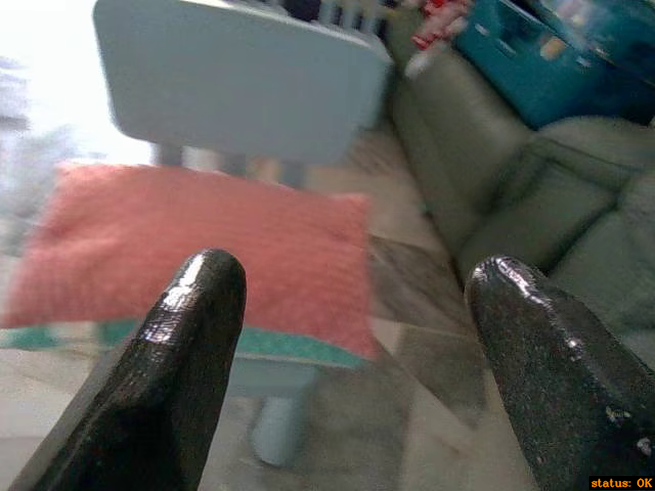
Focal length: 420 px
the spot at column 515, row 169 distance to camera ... 93 cm
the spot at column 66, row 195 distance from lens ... 51 cm
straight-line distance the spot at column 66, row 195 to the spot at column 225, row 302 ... 53 cm
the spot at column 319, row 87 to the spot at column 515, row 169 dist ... 57 cm
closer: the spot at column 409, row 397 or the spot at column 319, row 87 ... the spot at column 319, row 87
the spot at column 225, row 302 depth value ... 9 cm
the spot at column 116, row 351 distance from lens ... 6 cm
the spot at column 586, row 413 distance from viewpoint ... 6 cm
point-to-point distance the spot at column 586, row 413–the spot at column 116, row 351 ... 7 cm
